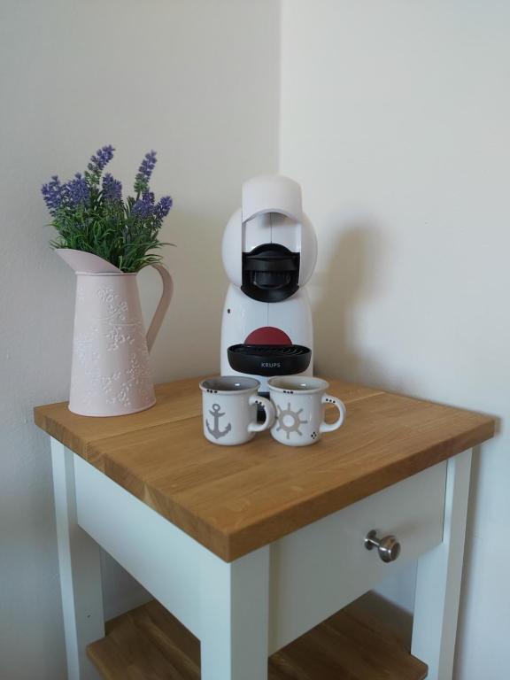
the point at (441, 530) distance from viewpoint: 804 millimetres
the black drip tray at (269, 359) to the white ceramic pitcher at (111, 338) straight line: 198 millimetres
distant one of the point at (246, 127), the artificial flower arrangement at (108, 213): The point at (246, 127)
